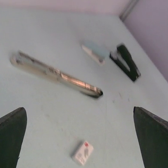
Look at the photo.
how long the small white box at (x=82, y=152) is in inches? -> 2.1 inches
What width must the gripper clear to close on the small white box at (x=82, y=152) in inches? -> 1.4 inches
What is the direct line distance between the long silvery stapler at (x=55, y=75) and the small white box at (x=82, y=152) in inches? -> 9.0 inches
